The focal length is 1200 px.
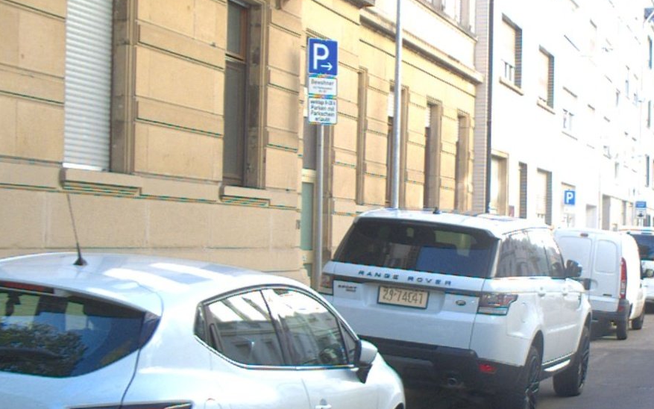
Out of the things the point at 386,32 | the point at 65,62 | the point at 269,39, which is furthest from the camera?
the point at 386,32

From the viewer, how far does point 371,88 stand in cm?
1985

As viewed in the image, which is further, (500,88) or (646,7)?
(646,7)

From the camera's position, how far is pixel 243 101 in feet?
46.3

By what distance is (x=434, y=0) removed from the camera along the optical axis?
24.0m

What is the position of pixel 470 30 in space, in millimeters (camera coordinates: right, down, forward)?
(3074, -3531, 25789)

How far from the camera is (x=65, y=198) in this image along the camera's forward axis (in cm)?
1028

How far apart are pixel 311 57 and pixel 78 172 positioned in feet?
16.3

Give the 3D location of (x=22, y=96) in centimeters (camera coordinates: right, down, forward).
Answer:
(-240, -81, 970)

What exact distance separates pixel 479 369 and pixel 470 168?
16532 millimetres

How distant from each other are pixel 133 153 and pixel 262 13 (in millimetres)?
3407

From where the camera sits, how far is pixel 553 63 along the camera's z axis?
34.1 metres

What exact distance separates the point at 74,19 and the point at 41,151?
56.1 inches

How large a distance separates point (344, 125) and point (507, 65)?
12763 millimetres

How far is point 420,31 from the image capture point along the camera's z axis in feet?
73.7

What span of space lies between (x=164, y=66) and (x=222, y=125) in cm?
134

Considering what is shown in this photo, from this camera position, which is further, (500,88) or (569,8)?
(569,8)

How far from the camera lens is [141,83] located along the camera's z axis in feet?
37.5

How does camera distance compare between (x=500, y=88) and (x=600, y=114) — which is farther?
(x=600, y=114)

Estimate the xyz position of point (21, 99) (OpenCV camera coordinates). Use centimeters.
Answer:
(-241, -78, 971)

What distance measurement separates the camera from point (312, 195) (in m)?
16.9

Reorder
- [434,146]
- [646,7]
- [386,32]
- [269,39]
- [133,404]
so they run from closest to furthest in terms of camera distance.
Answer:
[133,404], [269,39], [386,32], [434,146], [646,7]

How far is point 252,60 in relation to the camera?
14.2 metres
